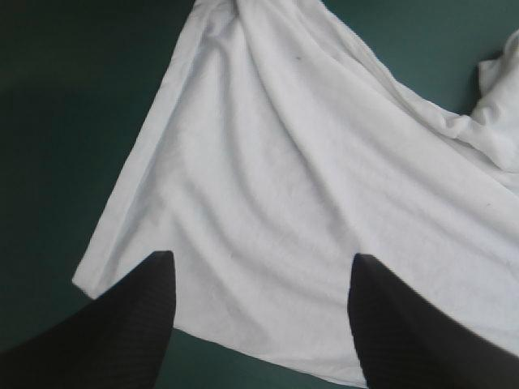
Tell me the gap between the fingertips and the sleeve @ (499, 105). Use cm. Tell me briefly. Looks like 35.4 centimeters.
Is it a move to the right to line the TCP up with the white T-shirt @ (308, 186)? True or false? true
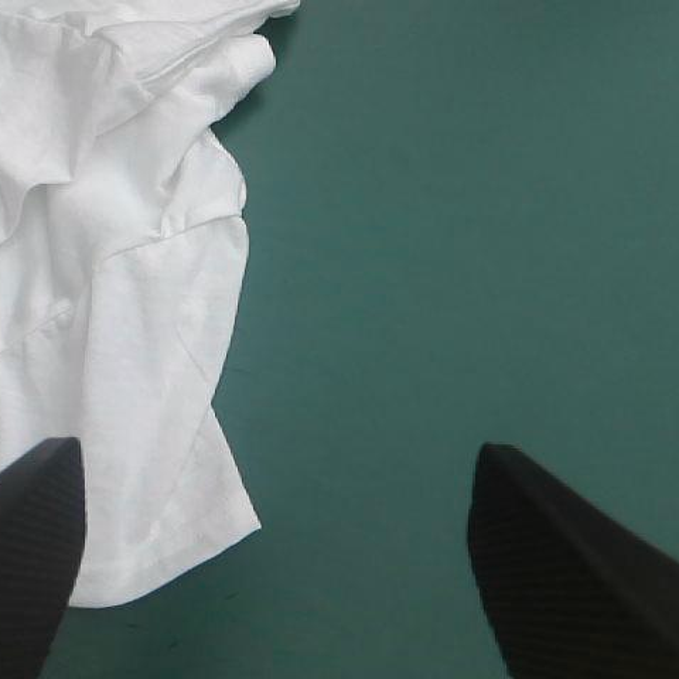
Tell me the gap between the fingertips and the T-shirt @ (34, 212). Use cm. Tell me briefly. Looks like 27.8 centimeters.
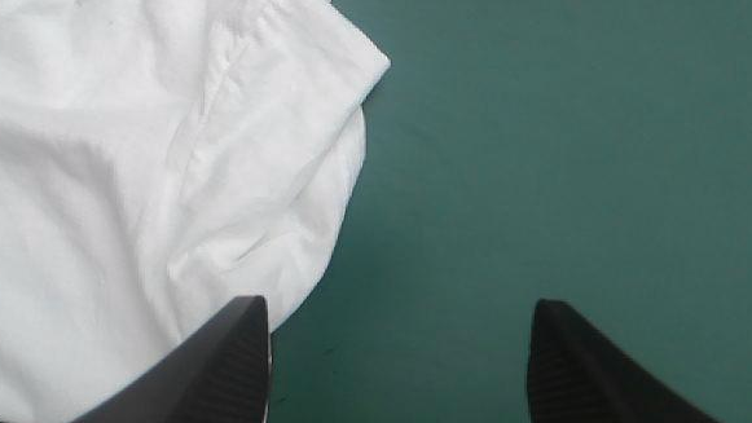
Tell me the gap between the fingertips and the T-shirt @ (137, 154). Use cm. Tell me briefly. Looks like 21.4 centimeters.
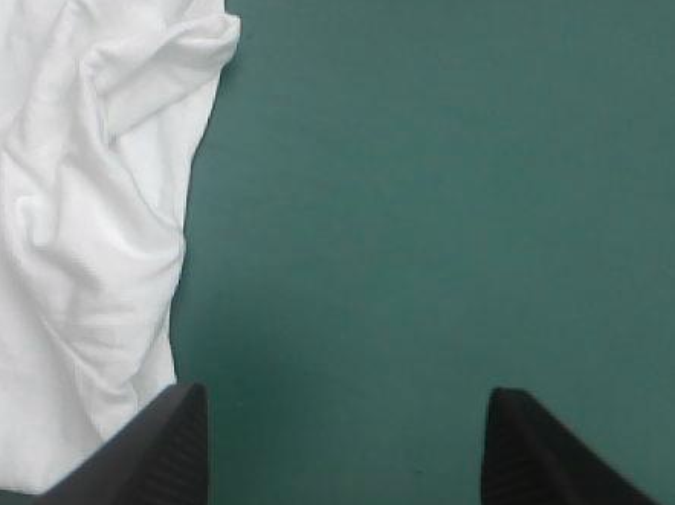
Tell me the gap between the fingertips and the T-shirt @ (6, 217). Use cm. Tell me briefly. Looks like 22.8 centimeters.
